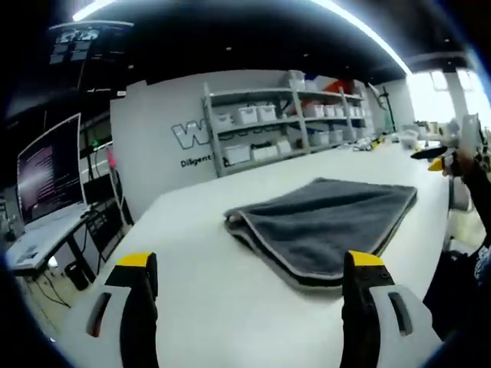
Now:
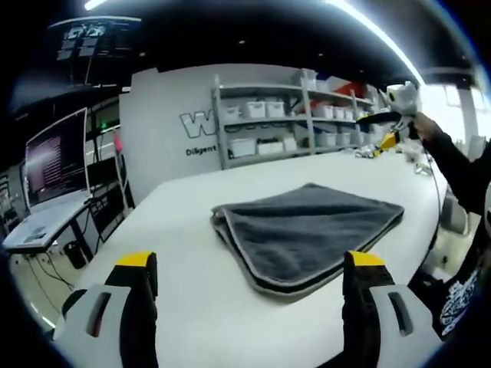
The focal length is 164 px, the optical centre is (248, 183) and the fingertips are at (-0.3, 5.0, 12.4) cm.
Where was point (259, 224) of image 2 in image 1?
[282, 221]
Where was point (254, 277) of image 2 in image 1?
[295, 276]
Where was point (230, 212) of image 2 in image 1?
[248, 214]
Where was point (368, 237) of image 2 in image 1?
[393, 219]
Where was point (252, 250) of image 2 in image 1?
[284, 248]
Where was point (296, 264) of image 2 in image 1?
[336, 256]
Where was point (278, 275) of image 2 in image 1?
[323, 269]
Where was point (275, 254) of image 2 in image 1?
[310, 249]
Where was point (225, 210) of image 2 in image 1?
[243, 212]
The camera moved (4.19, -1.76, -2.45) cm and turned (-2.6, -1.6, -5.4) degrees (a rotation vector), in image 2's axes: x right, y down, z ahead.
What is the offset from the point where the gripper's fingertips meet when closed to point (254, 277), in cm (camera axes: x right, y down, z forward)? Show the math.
Match in image 1: (295, 276)
Lens distortion: too large to triangulate
Estimated depth ≈ 19.0 cm
Right of the camera ≈ 0.8 cm
Down from the camera ≈ 12.4 cm
Offset = (right, down, depth) - fingertips = (0.8, 12.4, 19.0) - (-0.3, 5.0, 12.4) = (1.1, 7.4, 6.6) cm
Between the fingers? no
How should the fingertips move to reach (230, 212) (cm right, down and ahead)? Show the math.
Match in image 1: (248, 214)
Lens distortion: small
With the camera's turn undone = (248, 214) rotated by (2.6, 1.6, 5.4) degrees = (250, 206)
Parallax in x = 250 - 230 = 20 px
Pixels from centre = 250 - 248 = 2 px
Depth = (focal length · move right - pixels from centre · move ahead) / parallax = (164 · 4.19 - 2 · (-2.45)) / 20 = (687.16 - (-4.9)) / 20 = 692.06 / 20 = 34.6 cm
Right of the camera ≈ -3.9 cm
Down from the camera ≈ 6.4 cm
Offset = (right, down, depth) - fingertips = (-3.9, 6.4, 34.6) - (-0.3, 5.0, 12.4) = (-3.6, 1.4, 22.2) cm
Between the fingers? no
